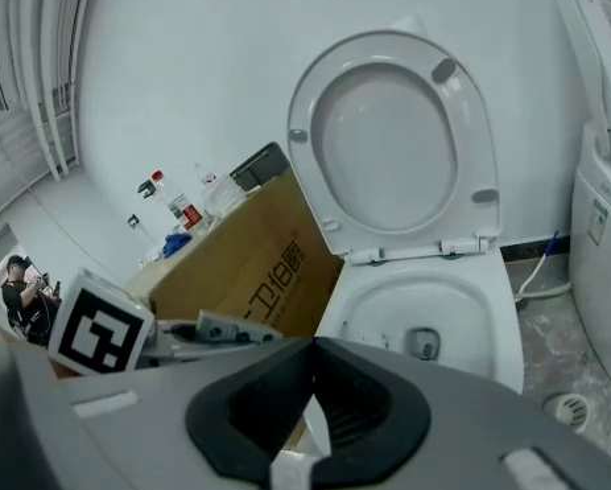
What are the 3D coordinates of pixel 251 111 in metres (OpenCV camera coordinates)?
(-0.204, -0.491, 0.645)

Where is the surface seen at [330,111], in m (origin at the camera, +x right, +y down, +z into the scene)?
(0.042, -0.233, 0.307)

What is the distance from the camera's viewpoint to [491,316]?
0.226 metres

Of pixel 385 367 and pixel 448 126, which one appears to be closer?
pixel 385 367

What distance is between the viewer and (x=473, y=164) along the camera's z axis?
0.230 metres

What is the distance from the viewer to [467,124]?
0.205 meters

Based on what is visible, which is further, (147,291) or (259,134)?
(259,134)

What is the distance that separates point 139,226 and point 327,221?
283.8 cm

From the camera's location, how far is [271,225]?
0.572 m

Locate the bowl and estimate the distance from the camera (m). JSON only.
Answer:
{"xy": [424, 304], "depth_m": 0.405}

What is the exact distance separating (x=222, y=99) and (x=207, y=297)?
0.739 metres

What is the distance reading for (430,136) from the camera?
25.4 centimetres

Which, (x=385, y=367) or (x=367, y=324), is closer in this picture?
(x=385, y=367)

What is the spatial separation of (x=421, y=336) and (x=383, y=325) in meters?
0.125

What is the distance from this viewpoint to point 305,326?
2.045 feet

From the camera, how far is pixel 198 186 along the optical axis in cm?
107.2

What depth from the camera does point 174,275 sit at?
35.1 centimetres

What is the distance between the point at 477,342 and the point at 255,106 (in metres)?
0.910
